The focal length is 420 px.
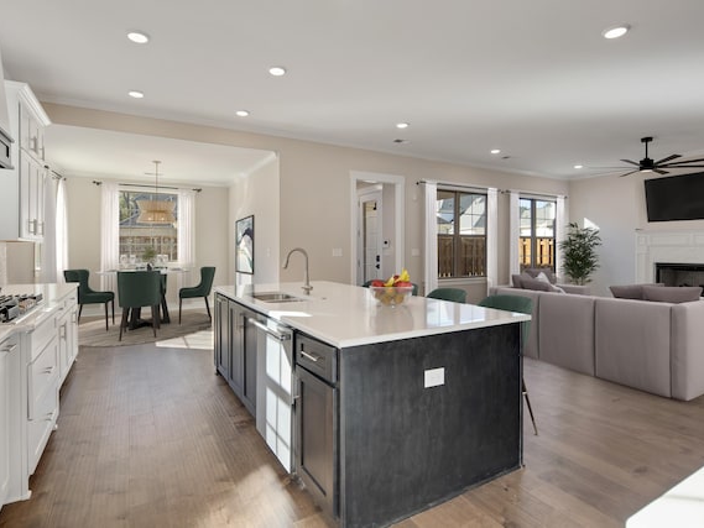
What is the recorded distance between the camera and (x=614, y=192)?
8399 millimetres

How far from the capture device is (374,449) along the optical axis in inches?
72.8

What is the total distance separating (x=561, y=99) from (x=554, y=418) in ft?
10.8

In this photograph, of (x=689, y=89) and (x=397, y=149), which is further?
(x=397, y=149)

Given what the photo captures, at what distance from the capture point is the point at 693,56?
3.45m

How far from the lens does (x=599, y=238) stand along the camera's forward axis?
863 centimetres

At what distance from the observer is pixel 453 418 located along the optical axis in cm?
207

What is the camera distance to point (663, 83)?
4.03 meters

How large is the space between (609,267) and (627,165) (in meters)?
2.07

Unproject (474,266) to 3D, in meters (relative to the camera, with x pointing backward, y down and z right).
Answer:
(-8.02, 0.05, 2.35)

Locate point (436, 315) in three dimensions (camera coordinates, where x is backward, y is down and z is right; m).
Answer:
(-2.33, 0.29, 0.47)

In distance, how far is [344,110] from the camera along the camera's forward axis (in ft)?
15.9

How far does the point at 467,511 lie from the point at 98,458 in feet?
6.97

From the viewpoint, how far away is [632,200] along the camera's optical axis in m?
8.09

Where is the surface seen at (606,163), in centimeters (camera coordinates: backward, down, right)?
(-763, -183, 466)

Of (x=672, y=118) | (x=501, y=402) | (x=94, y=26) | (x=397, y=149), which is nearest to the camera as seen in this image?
(x=501, y=402)

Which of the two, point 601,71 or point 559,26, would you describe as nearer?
point 559,26

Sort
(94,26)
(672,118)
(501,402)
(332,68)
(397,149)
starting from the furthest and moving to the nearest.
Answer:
(397,149) > (672,118) > (332,68) > (94,26) > (501,402)

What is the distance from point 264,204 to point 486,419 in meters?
5.04

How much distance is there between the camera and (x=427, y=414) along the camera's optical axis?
1.99 m

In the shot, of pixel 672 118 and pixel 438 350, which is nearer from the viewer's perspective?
pixel 438 350

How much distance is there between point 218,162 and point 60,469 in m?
5.04

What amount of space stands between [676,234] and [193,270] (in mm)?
9057
